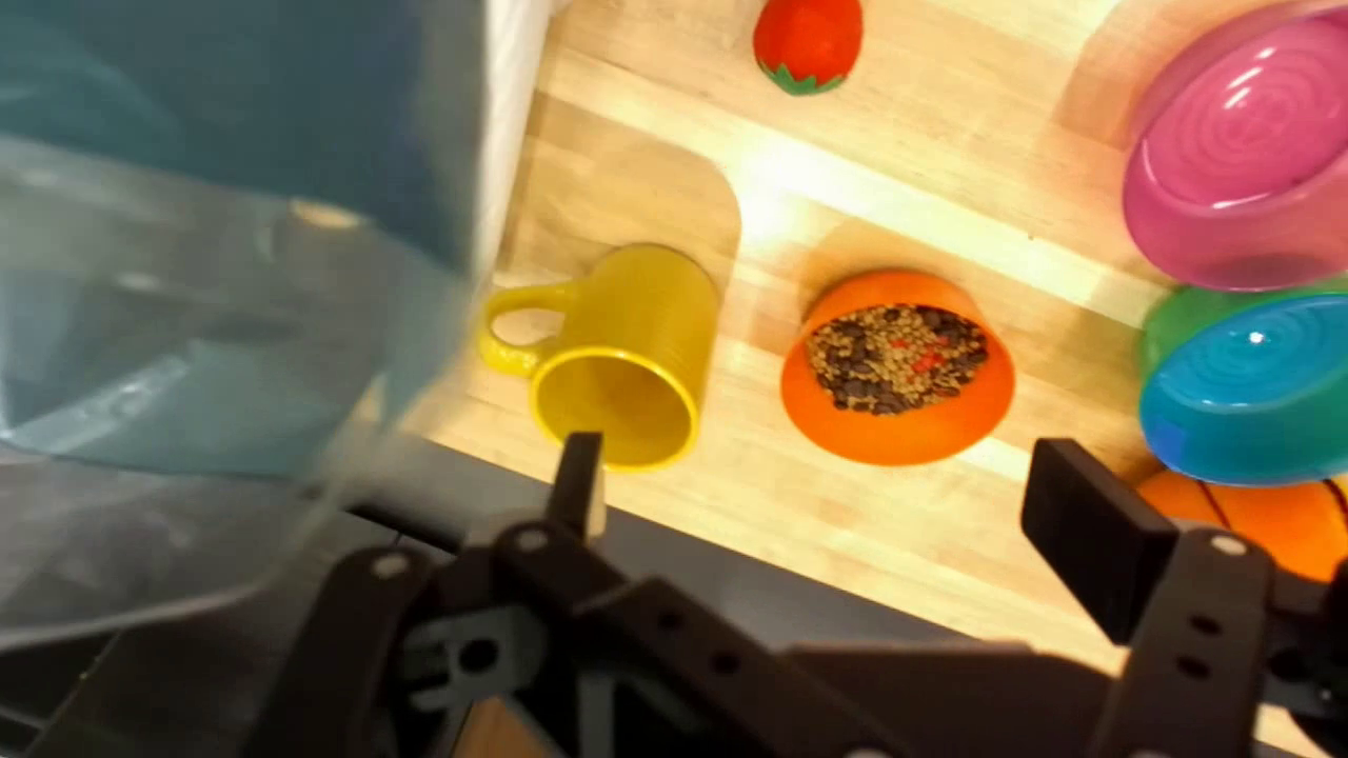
Which is nearer in depth, the blue bowl @ [1243, 412] or the pink bowl @ [1237, 164]?
(A) the pink bowl (B) the blue bowl
-> A
Let me know the depth of the yellow mug.
(A) 42.6 centimeters (B) 274.8 centimeters (C) 147.6 centimeters (D) 79.3 centimeters
-> A
Before the grasp: does the orange bowl @ [910, 438] fit within a 5 centimeters grip aperture?
(A) No (B) Yes
-> A
